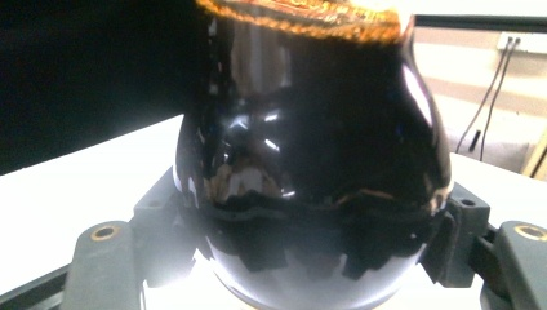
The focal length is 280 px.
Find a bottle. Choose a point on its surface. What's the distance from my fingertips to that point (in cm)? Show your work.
Where the fingertips would meet: pixel (294, 176), depth ≈ 11.2 cm
Bottle: pixel (312, 169), depth ≈ 5.6 cm
Ahead = object depth - fingertip depth = 5.6 - 11.2 = -5.6 cm
Right of the fingertips ≈ -0.1 cm
Down from the fingertips ≈ -0.5 cm
Straight-line distance = sqrt(ahead^2 + right^2 + down^2) = sqrt((-5.6)^2 + (-0.1)^2 + (-0.5)^2) = 5.6 cm
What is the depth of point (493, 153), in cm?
123.9
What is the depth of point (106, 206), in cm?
29.2
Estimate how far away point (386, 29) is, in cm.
5.0
